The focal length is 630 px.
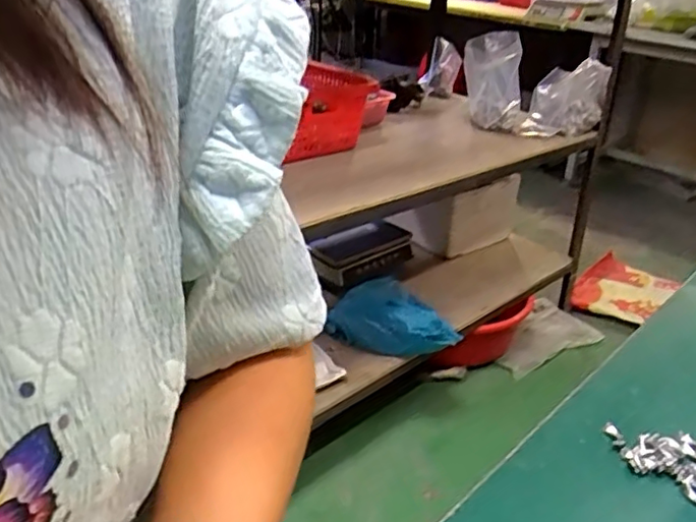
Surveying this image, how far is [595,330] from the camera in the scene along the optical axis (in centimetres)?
176.0

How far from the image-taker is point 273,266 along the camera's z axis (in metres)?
0.322

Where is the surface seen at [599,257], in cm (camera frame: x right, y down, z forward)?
(97.8, -1.1, 235.6)

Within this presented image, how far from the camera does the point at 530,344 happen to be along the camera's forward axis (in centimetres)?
171.8

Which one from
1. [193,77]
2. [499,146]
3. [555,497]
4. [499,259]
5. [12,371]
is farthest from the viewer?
[499,259]

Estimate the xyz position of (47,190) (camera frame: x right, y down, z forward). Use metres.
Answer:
(-0.081, -0.019, 0.178)

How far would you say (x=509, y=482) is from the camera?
13.79 inches

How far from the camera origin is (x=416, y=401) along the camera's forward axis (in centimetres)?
153.1

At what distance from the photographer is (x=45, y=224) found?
176mm

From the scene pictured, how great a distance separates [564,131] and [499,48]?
11.24 inches

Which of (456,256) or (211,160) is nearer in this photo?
(211,160)

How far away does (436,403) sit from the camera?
151.0cm

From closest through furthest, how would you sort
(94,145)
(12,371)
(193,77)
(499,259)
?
(12,371) → (94,145) → (193,77) → (499,259)

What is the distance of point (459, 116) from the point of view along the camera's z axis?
1702 millimetres

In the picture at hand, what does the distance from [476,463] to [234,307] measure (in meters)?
1.120

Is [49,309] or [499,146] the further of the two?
[499,146]

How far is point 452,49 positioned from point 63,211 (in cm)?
202.4

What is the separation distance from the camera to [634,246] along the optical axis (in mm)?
2256

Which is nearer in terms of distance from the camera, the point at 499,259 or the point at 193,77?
the point at 193,77

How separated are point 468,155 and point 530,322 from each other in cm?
58.0

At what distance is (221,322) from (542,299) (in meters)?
1.696

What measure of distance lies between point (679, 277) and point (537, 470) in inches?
71.11

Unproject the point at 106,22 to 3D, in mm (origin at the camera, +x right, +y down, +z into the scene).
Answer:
(-72, -71, 195)
